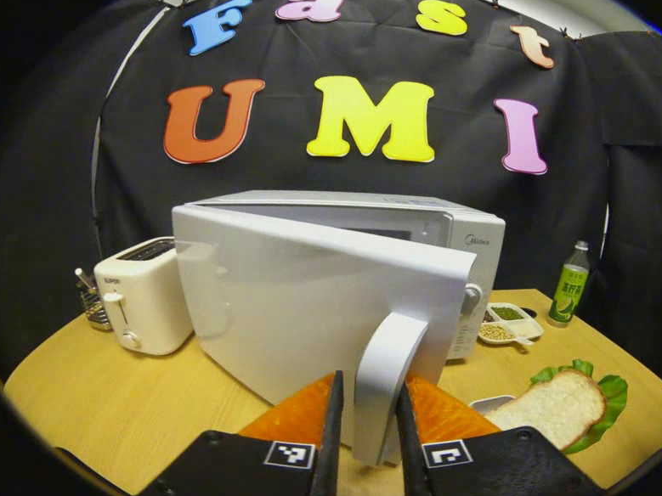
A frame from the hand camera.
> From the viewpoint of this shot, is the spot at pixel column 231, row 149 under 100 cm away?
yep
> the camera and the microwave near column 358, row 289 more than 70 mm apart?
yep
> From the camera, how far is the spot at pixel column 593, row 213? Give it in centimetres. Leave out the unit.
61.0
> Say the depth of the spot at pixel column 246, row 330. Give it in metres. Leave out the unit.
0.227
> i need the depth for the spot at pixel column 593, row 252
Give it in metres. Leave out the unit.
0.589
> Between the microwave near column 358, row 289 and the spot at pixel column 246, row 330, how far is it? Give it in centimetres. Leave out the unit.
13.8
